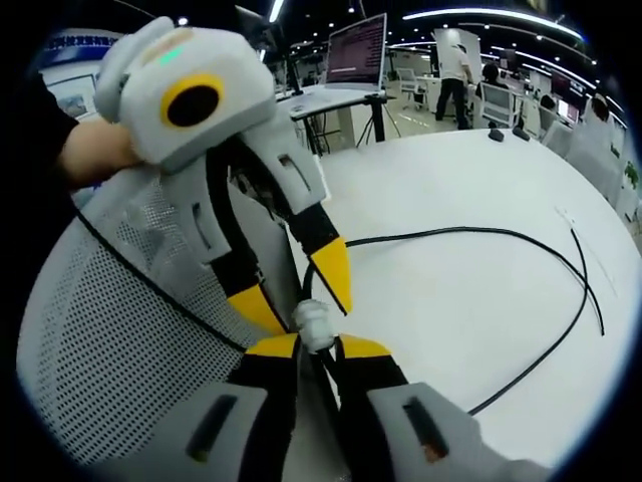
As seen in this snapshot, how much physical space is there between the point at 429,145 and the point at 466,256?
1.326 ft

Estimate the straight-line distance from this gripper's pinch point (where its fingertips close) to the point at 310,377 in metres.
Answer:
0.100

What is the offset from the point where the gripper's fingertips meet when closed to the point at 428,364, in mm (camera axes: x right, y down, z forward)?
(104, 61, 44)

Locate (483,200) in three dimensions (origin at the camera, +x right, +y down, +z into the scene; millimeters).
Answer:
(306, -81, 312)

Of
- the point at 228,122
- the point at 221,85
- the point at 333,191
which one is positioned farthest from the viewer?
the point at 333,191

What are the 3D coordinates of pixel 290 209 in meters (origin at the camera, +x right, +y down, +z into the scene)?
(-0.017, -0.018, 0.111)

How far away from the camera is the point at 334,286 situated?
0.120 metres

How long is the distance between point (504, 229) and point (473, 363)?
22.5 centimetres

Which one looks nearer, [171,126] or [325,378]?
[171,126]

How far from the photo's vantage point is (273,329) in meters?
0.113

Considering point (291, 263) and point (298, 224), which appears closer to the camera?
point (298, 224)

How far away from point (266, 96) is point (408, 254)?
0.252 metres

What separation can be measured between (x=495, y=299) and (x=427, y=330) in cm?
10.4

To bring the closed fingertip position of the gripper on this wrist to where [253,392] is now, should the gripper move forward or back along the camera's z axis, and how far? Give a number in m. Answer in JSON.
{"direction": "back", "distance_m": 0.072}

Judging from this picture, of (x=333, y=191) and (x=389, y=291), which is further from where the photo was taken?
(x=333, y=191)

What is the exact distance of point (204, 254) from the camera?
4.08 inches

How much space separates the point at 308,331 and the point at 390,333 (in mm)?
130

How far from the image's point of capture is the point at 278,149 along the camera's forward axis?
4.21 inches

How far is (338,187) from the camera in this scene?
16.25 inches

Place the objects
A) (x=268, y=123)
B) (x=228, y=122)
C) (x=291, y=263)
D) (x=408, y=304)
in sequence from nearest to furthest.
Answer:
(x=228, y=122) < (x=268, y=123) < (x=408, y=304) < (x=291, y=263)

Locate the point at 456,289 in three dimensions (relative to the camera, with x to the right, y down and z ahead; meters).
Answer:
(0.165, 0.057, 0.217)

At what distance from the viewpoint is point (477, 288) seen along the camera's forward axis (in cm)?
20.9

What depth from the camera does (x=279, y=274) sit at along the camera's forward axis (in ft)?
0.912

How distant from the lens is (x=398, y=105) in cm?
395.3

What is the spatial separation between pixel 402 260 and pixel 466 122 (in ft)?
12.204

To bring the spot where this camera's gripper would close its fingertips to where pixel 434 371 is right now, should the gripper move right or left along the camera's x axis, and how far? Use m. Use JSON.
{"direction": "right", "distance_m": 0.109}

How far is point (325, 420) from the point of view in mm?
152
